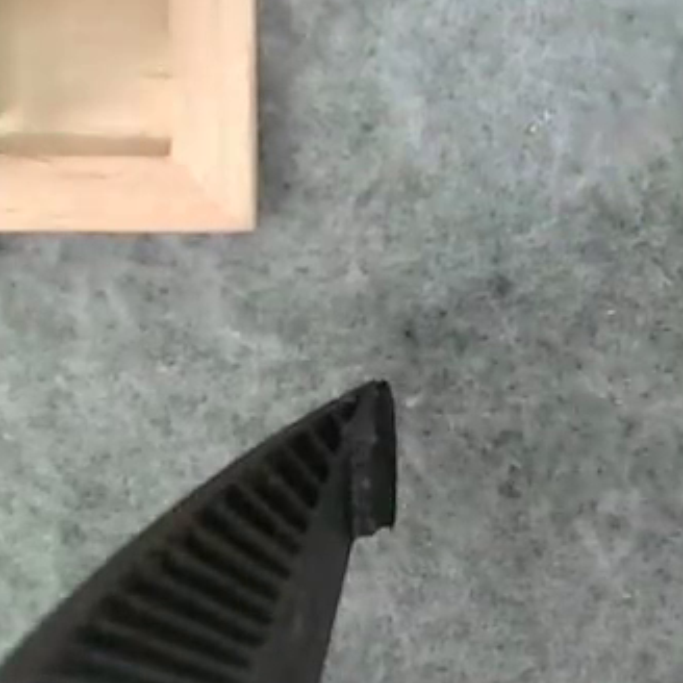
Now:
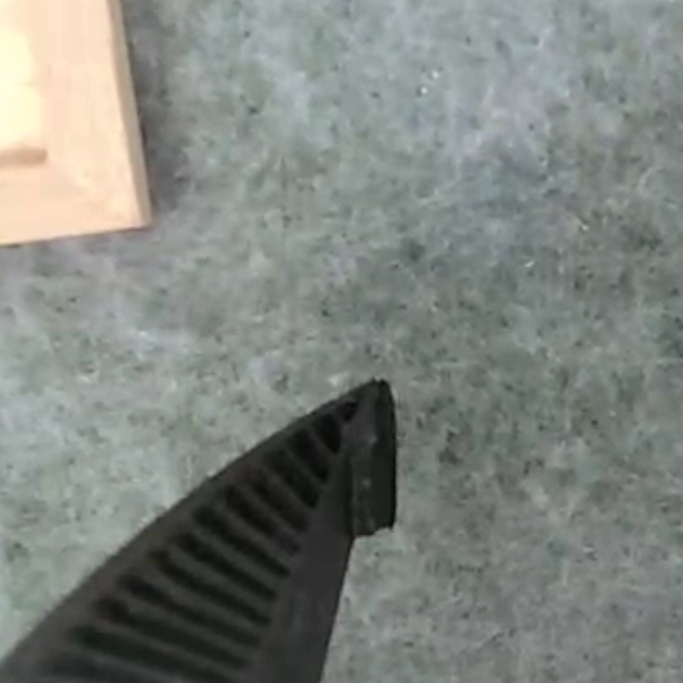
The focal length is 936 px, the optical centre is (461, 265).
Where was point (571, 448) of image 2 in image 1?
[626, 495]
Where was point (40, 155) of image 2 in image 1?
[164, 148]
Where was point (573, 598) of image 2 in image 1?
[607, 642]
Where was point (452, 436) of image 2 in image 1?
[514, 470]
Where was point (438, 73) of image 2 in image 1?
[549, 115]
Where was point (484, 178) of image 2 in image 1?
[579, 222]
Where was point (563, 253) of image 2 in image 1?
[644, 305]
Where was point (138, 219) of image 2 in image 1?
[249, 223]
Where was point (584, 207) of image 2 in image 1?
[670, 263]
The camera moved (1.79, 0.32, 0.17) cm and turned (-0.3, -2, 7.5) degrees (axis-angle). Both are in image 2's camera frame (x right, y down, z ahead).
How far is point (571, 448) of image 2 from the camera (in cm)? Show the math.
Match in image 1: (626, 495)
Lens distortion: small
With the camera's turn undone = (626, 495) rotated by (0.3, 2, -7.5) degrees = (688, 466)
Disparity in x = 688 - 571 = 117 px
Pixels from centre = 688 - 461 = 227 px
Depth = (focal length · move right - pixels from centre · move ahead) / disparity = (936 · 1.79 - 227 · 0.17) / 117 = (1675.44 - 38.59) / 117 = 1636.85 / 117 = 14.0 cm
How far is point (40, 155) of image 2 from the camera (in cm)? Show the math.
Match in image 1: (164, 148)
Lens distortion: small
With the camera's turn undone = (164, 148) rotated by (0.3, 2, -7.5) degrees = (186, 182)
Disparity in x = 186 - 40 = 146 px
Pixels from centre = 186 - 461 = -275 px
Depth = (focal length · move right - pixels from centre · move ahead) / disparity = (936 · 1.79 - (-275) · 0.17) / 146 = (1675.44 - (-46.75)) / 146 = 1722.19 / 146 = 11.8 cm
